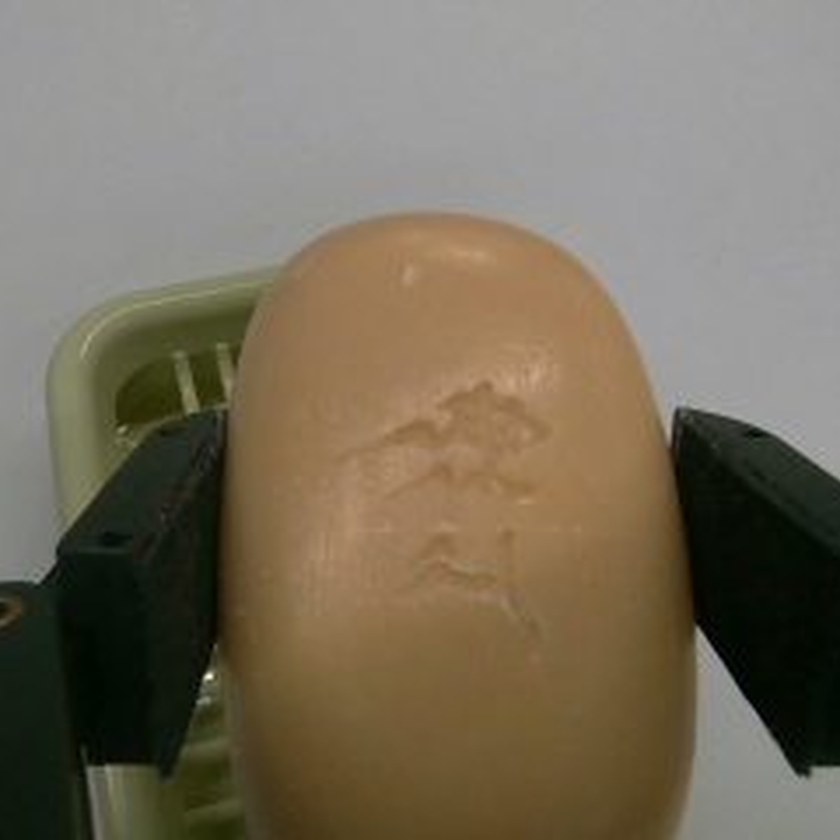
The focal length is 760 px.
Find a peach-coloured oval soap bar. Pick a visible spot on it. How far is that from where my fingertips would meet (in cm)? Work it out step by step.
Where the fingertips would meet: at (436, 470), depth: about 11.4 cm
Peach-coloured oval soap bar: at (456, 586), depth: about 7.5 cm
Forward = object depth - fingertip depth = 7.5 - 11.4 = -3.9 cm
Right of the fingertips: about -0.1 cm
Down from the fingertips: about 0.9 cm
Distance = sqrt(forward^2 + right^2 + down^2) = sqrt((-3.9)^2 + (-0.1)^2 + 0.9^2) = 4.0 cm
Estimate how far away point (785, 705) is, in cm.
7.4
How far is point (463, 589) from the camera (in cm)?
7.5
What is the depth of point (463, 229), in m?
0.094
